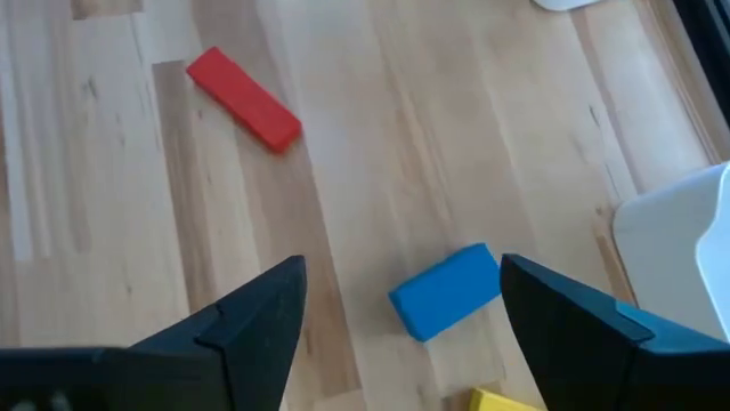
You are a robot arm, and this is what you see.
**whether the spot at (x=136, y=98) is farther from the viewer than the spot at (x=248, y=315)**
Yep

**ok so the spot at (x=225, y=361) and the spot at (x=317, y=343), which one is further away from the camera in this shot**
The spot at (x=317, y=343)

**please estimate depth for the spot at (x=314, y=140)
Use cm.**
24.3 centimetres

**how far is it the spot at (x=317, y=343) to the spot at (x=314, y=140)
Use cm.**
12.6 centimetres

